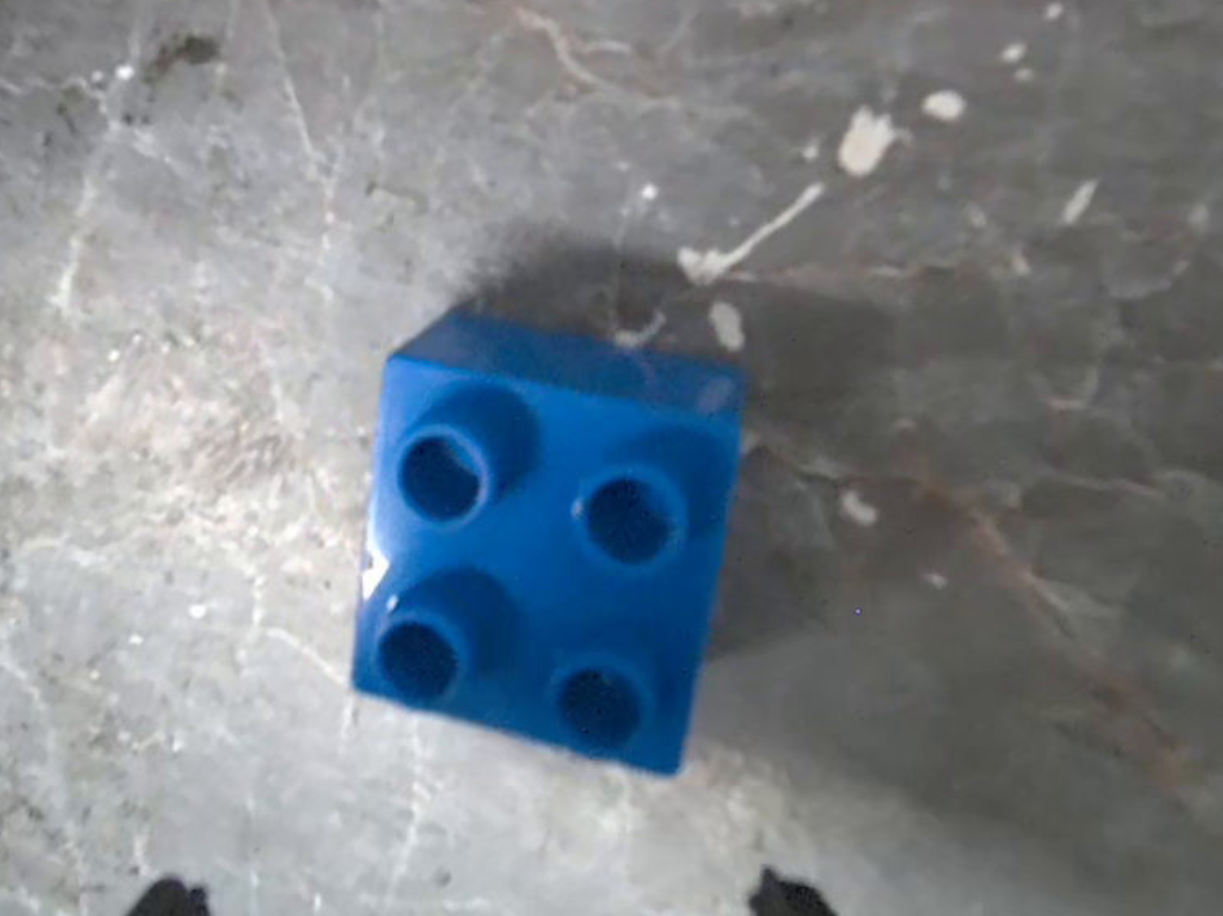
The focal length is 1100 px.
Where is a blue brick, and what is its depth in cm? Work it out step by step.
Position in the image: (555, 448)
Opposite edges: (371, 505), (719, 574)
Apparent span = sqrt((719 - 371)^2 + (574 - 505)^2) = 355 px
Real span ≈ 3.1 cm
Distance from the camera = focal length * real span / apparent span = 1100 * 3.1 / 355 = 9.6 cm
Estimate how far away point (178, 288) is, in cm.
12.3
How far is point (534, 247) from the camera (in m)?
0.11
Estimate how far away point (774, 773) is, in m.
0.12
